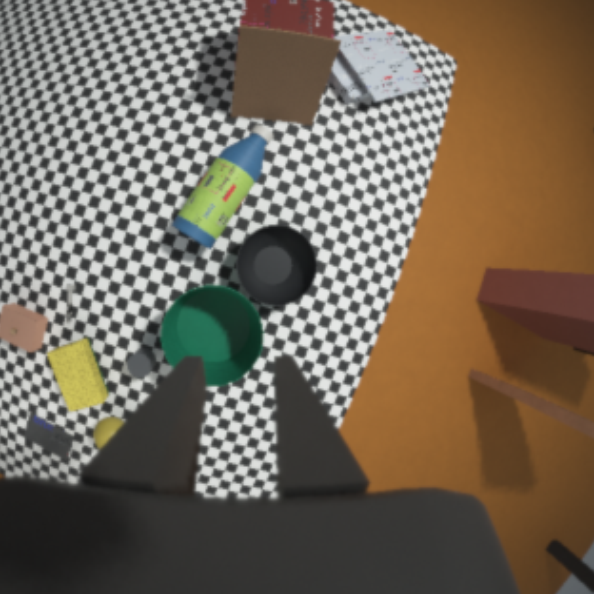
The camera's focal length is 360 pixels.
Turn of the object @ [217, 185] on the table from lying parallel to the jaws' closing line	56 deg
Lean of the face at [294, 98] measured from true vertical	25 deg
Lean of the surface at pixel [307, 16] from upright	90 deg
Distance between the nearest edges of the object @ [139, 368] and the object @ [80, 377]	53 millimetres
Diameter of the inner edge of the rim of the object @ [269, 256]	102 millimetres
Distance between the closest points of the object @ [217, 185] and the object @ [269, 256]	31 millimetres
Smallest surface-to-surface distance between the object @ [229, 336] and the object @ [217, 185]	46 millimetres
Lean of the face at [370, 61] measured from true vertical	77 deg
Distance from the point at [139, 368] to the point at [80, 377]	90 millimetres
